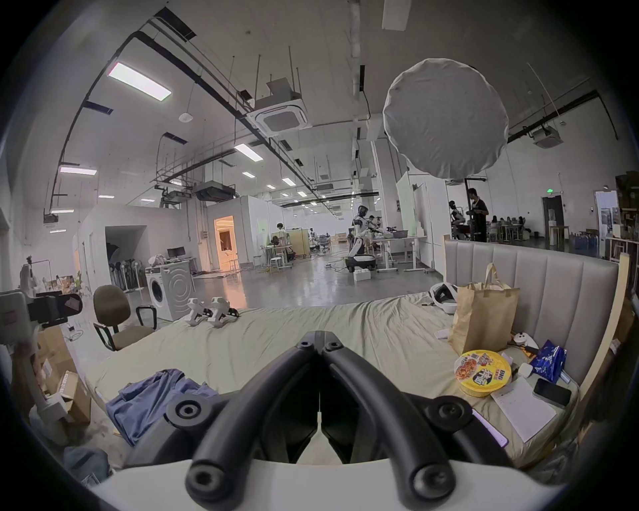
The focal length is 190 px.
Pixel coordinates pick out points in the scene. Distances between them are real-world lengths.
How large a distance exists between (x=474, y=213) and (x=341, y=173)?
6147mm

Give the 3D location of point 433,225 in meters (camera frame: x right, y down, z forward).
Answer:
(2.136, -0.566, 3.109)

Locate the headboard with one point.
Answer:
[539,276]

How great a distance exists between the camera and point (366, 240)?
4738 mm

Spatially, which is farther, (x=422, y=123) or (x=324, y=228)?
(x=324, y=228)

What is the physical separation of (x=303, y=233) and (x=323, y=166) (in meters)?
3.393

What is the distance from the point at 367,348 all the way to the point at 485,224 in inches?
166.27

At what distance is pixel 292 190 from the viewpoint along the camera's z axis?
26.332 ft

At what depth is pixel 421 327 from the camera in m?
0.763

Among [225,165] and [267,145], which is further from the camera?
[225,165]

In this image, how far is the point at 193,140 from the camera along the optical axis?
5192 mm

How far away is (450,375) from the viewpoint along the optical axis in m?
0.428

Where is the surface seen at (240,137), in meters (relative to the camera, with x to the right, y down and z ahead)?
(-2.865, -4.257, 5.593)

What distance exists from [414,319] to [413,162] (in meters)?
1.046

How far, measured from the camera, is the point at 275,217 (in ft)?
26.776

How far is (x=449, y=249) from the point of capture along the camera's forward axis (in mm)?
1040

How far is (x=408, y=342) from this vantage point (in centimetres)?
67.4

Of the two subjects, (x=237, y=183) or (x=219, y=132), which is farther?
(x=237, y=183)
